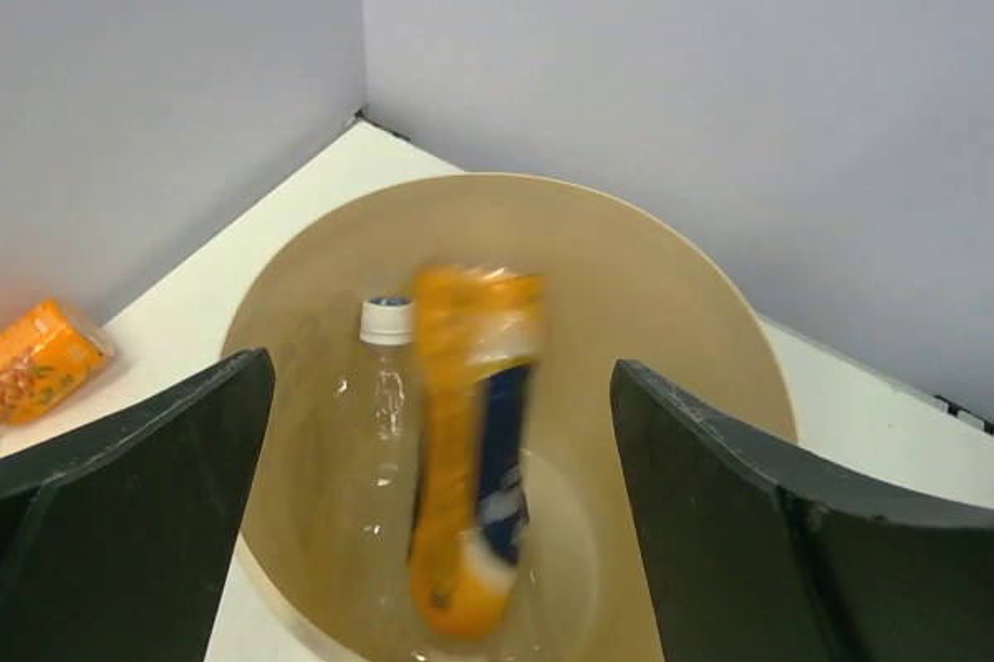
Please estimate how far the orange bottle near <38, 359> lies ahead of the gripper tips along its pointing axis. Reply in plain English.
16.6cm from the fingertips.
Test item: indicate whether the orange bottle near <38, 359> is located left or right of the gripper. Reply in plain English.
It's left for the orange bottle near <38, 359>.
